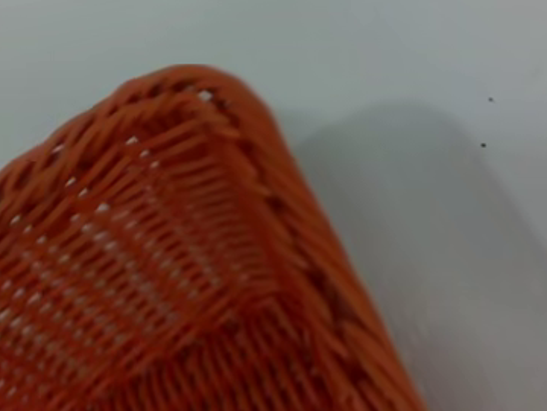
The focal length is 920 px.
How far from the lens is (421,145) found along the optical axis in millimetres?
324

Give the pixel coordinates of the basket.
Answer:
(312, 267)

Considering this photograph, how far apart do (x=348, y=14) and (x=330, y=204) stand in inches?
3.11

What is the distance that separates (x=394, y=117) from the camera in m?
0.333

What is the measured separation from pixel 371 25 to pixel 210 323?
5.04 inches

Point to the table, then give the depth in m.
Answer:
[476, 52], 0.327 m

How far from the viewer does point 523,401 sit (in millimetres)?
275

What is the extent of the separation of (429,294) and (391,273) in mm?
16

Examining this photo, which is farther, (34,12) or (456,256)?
(34,12)

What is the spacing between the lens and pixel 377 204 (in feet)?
1.062

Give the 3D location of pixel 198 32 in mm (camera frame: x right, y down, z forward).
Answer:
(-33, -74, 399)

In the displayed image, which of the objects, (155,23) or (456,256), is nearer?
(456,256)

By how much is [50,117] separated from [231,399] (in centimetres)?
17.9

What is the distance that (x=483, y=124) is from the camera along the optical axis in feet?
1.033

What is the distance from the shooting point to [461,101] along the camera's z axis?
322 millimetres

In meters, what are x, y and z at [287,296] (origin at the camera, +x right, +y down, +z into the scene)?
(0.005, 0.032, 0.319)

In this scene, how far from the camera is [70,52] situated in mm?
437

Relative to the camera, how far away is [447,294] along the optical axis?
29.9cm
